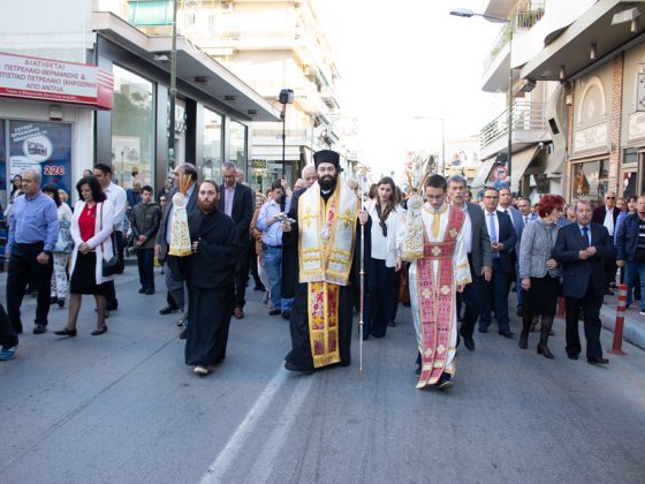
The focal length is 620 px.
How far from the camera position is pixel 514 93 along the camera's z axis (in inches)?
1207

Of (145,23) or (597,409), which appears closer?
(597,409)

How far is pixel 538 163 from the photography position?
2753cm

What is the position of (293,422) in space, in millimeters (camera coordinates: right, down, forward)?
(-224, 1380, 4735)

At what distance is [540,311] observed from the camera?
7149 mm

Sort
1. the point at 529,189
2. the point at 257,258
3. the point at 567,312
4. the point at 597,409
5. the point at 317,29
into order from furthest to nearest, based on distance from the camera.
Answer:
the point at 317,29, the point at 529,189, the point at 257,258, the point at 567,312, the point at 597,409

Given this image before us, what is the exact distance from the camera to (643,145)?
48.3 ft

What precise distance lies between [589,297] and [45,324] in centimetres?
643

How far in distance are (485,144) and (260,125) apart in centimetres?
1872

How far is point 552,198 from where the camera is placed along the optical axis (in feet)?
23.6

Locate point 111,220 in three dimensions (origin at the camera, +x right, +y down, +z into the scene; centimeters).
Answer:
(-256, -26, 754)

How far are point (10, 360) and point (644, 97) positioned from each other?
1041cm

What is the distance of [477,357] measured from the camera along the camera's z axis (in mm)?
6887

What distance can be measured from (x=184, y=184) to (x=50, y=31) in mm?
10970

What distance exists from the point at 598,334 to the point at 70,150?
1339cm

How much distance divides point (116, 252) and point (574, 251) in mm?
5395

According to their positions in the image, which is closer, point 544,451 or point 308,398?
point 544,451

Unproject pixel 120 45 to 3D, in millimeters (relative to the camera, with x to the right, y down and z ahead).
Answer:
(-5600, -5443, 17233)

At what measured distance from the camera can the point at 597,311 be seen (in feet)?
22.3

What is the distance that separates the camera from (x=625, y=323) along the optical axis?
8764 mm

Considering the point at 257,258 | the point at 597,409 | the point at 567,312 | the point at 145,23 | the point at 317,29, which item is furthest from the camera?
the point at 317,29

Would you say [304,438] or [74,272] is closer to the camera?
[304,438]

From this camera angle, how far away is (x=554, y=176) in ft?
79.1
